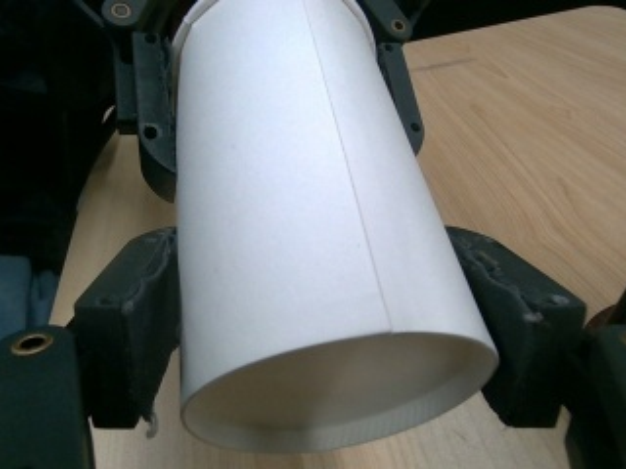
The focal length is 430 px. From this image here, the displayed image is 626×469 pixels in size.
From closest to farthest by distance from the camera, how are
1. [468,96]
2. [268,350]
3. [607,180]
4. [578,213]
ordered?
1. [268,350]
2. [578,213]
3. [607,180]
4. [468,96]

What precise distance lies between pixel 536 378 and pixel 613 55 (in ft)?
1.594

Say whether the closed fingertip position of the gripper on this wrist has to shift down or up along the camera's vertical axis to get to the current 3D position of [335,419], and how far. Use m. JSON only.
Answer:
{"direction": "down", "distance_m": 0.028}

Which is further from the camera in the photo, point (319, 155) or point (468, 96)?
point (468, 96)

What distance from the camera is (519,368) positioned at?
0.228 ft

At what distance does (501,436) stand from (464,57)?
39.6 cm

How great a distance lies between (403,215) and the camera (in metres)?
0.070

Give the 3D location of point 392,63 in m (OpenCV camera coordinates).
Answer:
(0.028, -0.061, 0.155)

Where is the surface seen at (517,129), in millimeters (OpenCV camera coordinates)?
(163, -84, 358)

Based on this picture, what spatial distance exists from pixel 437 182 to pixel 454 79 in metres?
0.169

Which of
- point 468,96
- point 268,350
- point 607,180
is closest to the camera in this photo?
point 268,350

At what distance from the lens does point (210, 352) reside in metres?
0.059

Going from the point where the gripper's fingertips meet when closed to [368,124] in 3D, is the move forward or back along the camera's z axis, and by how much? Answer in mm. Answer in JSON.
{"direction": "back", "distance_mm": 32}

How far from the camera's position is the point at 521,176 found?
0.315 m

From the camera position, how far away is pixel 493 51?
46.8cm

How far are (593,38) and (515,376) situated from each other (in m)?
0.526

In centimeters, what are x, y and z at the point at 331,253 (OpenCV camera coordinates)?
(0.2, 0.3, 6.1)

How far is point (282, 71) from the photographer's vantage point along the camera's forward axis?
0.082m

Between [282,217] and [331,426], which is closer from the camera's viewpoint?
[282,217]

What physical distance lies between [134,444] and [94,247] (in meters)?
0.155

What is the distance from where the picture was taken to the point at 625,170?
311mm

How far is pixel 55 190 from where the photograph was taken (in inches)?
14.56

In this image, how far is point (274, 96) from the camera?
79 mm

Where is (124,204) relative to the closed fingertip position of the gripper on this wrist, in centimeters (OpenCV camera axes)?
(-15.0, -3.3, 21.6)

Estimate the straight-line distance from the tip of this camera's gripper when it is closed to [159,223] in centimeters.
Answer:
22.7

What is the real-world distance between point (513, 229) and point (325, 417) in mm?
233
